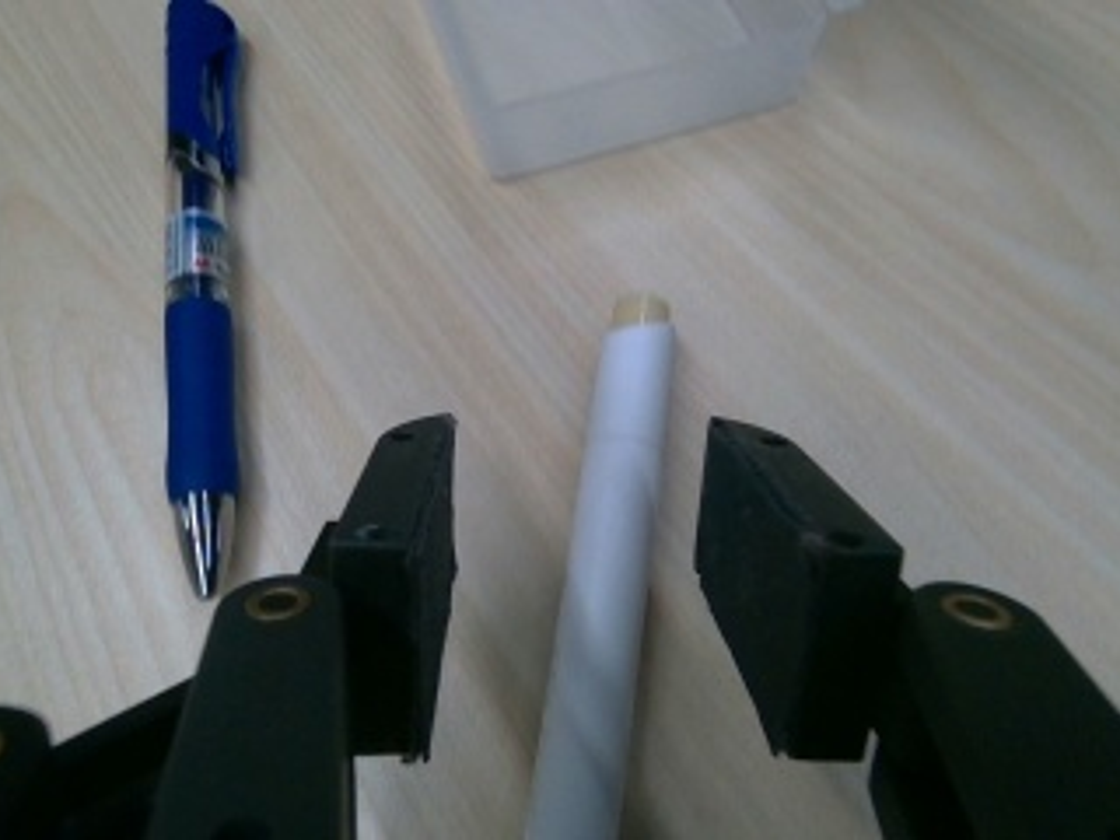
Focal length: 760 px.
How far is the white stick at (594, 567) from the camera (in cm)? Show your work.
True size ≈ 1.2 cm
Opposite edges: (567, 564), (644, 575)
Size in pixels = √((644 - 567)² + (575 - 564)²) = 78 px
Distance from the camera = focal length × true size / size in pixels = 760 × 1.2 / 78 = 11.7 cm
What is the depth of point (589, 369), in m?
0.140
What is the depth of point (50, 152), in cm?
17.1
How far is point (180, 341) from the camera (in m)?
0.136
